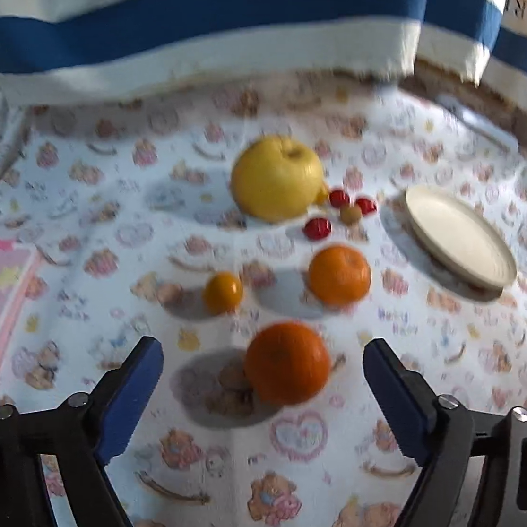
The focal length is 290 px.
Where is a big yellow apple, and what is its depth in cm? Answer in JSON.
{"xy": [276, 177], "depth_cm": 24.3}
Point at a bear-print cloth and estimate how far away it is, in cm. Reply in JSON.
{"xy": [121, 196], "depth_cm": 28.6}
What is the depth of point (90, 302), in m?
0.190
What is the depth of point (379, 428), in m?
0.157
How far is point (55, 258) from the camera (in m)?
0.220
